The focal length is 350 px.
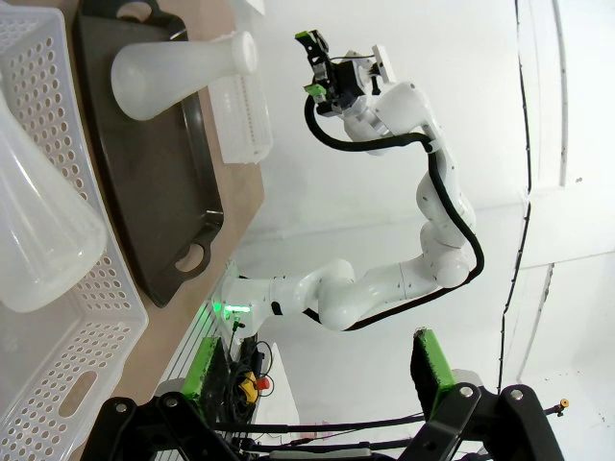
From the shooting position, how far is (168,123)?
50.1 centimetres

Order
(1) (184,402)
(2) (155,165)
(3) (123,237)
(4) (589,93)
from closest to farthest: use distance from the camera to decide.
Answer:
(1) (184,402)
(3) (123,237)
(2) (155,165)
(4) (589,93)

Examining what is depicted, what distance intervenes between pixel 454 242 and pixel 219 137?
0.59 meters

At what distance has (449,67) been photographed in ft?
4.50

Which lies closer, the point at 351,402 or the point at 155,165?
the point at 155,165

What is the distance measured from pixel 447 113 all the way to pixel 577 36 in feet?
2.92

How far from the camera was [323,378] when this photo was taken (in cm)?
223.2

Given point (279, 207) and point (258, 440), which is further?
point (279, 207)

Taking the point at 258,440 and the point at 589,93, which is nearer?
the point at 258,440

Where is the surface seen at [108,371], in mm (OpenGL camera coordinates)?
(-160, -110, -234)

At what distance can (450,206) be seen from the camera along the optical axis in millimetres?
729

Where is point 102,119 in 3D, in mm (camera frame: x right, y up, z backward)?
(-237, 133, -339)

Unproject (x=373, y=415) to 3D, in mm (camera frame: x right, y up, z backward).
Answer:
(497, -1358, -2351)

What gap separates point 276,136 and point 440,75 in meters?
0.83

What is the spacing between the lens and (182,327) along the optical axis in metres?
0.49

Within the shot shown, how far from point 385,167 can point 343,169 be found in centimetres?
20.6

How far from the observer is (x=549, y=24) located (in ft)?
3.84

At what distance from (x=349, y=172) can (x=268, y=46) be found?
716 millimetres

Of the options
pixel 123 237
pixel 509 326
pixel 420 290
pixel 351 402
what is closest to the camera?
pixel 123 237

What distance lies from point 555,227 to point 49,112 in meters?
2.13

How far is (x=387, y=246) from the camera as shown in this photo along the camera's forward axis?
181.4cm

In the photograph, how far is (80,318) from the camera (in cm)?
29.0

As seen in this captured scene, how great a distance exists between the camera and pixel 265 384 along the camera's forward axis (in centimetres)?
103.2
